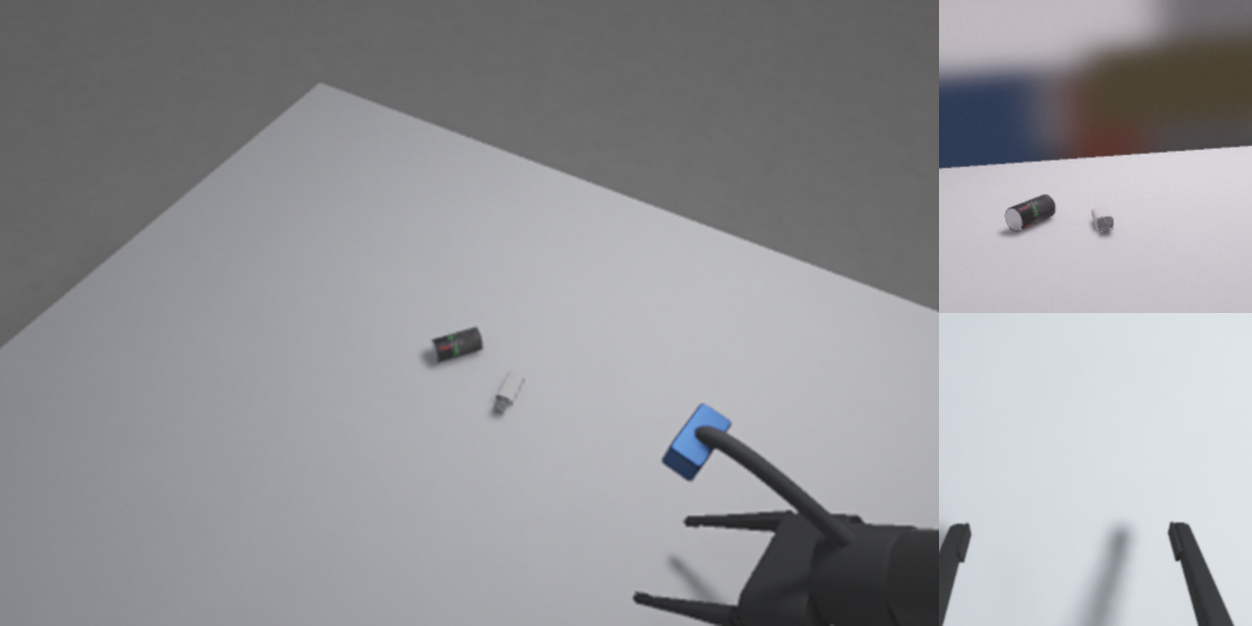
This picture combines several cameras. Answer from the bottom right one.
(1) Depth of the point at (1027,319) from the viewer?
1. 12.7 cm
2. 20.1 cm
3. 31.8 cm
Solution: 2. 20.1 cm
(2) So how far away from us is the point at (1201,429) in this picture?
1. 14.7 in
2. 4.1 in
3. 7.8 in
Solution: 3. 7.8 in
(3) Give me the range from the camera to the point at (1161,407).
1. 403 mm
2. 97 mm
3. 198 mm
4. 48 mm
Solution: 3. 198 mm
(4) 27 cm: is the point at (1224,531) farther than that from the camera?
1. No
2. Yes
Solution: 1. No
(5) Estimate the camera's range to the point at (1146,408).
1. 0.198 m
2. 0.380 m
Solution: 1. 0.198 m
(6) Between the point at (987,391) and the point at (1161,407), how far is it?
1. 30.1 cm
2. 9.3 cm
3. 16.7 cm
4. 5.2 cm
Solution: 2. 9.3 cm
